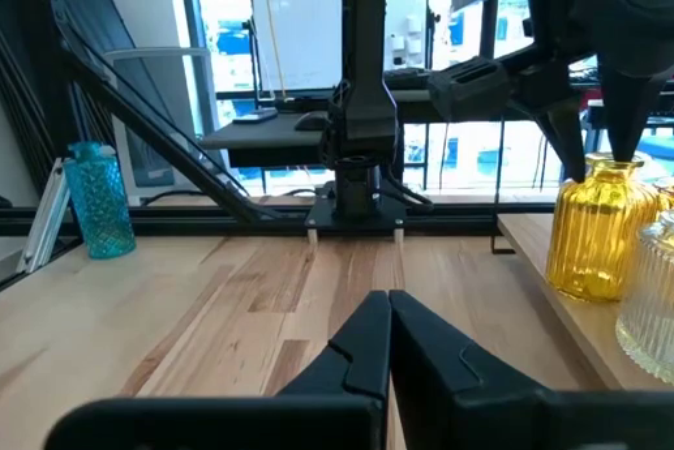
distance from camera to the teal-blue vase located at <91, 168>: 48 centimeters
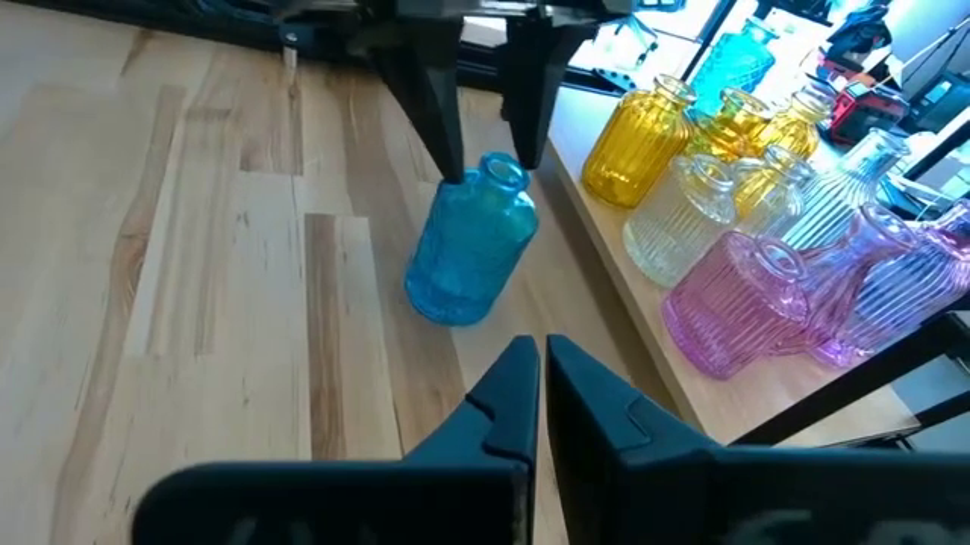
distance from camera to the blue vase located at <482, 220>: 27 centimeters
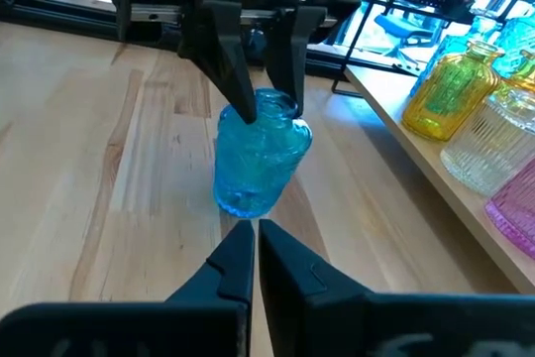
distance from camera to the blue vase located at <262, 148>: 22 centimeters
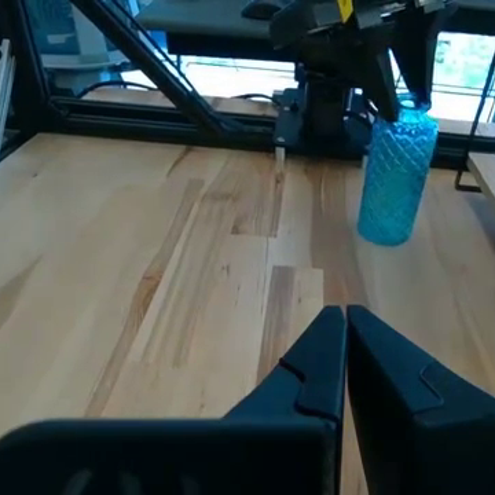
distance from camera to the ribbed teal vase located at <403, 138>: 36 centimeters
